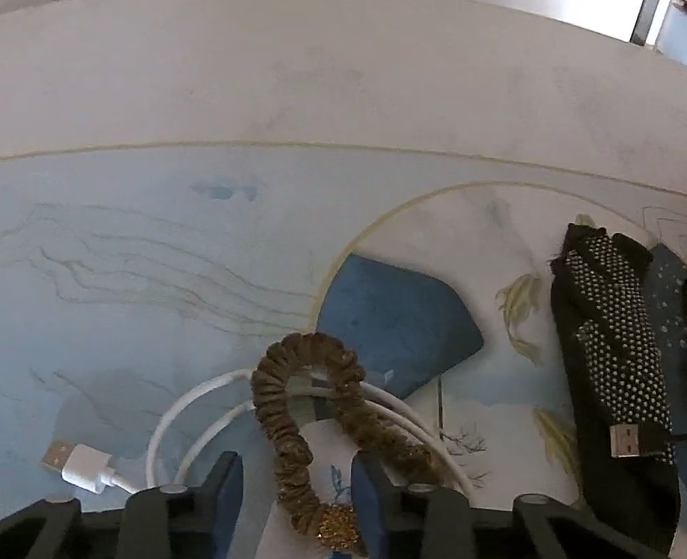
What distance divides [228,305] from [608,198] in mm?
231

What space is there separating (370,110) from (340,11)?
0.575 feet

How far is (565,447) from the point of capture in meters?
0.18

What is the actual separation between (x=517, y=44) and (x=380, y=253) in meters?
0.30

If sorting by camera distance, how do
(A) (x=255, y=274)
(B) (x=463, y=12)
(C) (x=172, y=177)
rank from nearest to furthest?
(A) (x=255, y=274)
(C) (x=172, y=177)
(B) (x=463, y=12)

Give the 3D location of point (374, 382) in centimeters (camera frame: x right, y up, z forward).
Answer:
(1.2, -3.9, 19.5)

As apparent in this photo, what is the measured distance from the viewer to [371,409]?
17.4 centimetres

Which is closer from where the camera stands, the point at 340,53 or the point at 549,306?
the point at 549,306

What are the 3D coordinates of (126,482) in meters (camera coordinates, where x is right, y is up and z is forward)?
(-0.074, -0.068, 0.157)

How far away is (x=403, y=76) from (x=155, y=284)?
23.4 cm

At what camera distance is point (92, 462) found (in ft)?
0.52

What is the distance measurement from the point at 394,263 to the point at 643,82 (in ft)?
1.24

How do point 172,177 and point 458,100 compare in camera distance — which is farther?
point 458,100

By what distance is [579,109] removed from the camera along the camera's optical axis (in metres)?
0.35

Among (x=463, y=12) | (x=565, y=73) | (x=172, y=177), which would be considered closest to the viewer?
(x=172, y=177)

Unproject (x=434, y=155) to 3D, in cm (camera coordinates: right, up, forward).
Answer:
(5.3, 7.2, 29.2)

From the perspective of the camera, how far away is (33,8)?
45.4 cm

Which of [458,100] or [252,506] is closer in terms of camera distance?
[252,506]

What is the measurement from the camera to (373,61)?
0.36 meters

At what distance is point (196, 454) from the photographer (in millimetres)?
169

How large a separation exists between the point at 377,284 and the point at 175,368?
0.303 ft

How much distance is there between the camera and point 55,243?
22.9 cm

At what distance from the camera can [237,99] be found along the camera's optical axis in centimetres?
31.6
